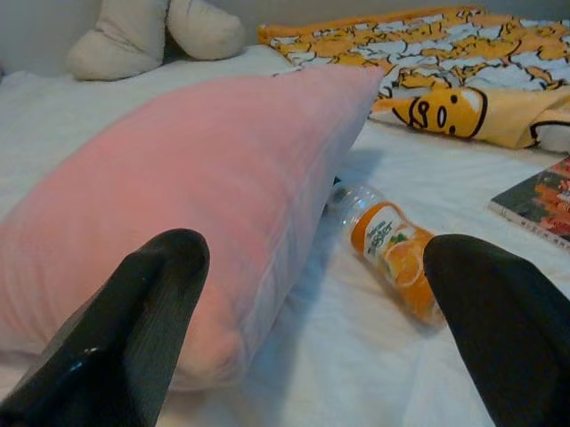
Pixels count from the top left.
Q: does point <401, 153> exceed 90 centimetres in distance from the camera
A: no
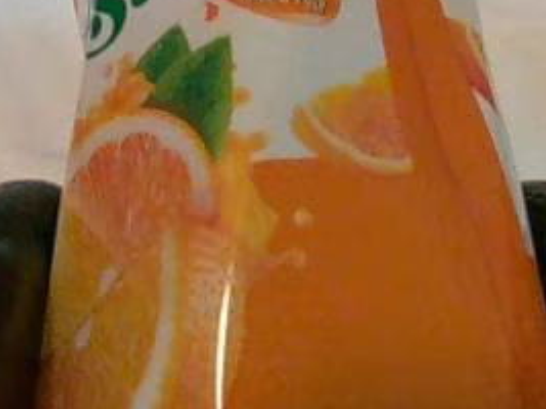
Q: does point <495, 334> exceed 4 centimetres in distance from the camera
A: yes
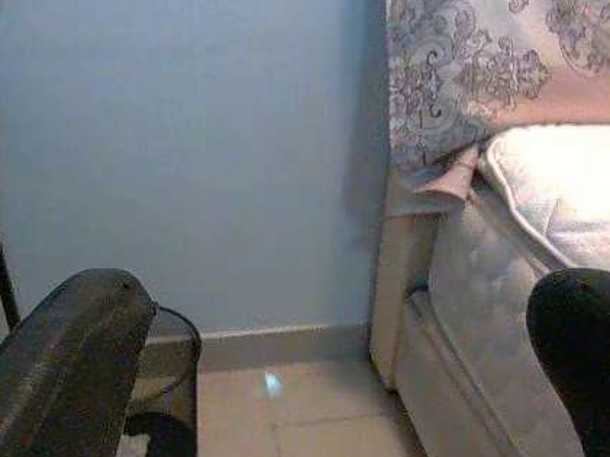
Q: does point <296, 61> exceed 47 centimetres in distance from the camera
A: yes
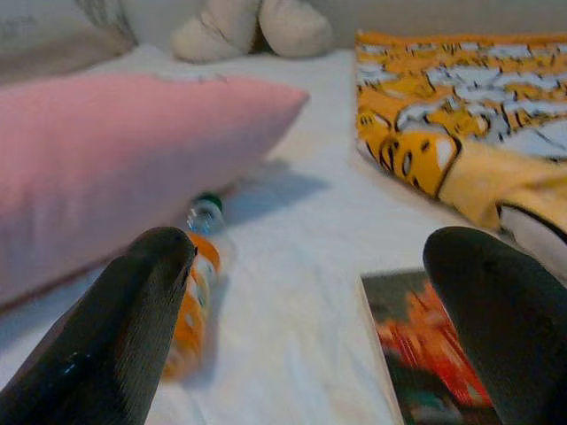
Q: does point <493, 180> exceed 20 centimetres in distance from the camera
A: yes
